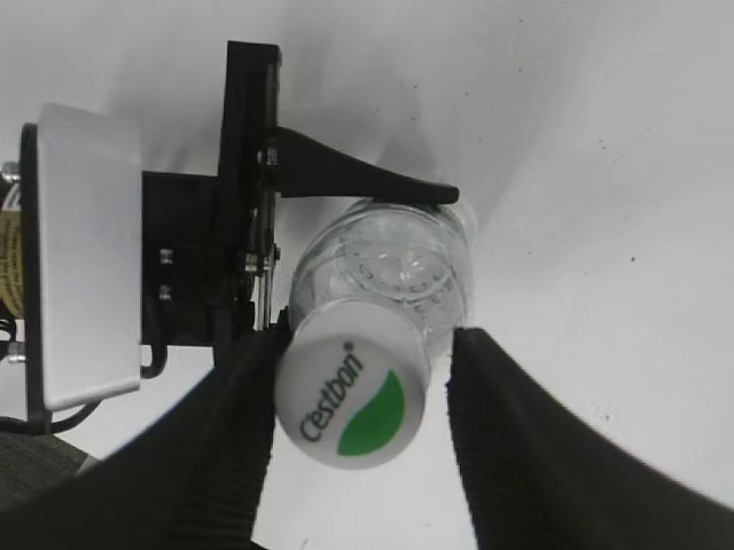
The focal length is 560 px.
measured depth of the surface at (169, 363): 31.7 cm
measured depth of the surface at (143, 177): 19.6 cm
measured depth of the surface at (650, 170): 26.1 cm
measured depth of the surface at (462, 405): 10.8 cm
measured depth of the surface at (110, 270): 13.6 cm
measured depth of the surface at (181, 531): 6.3 cm
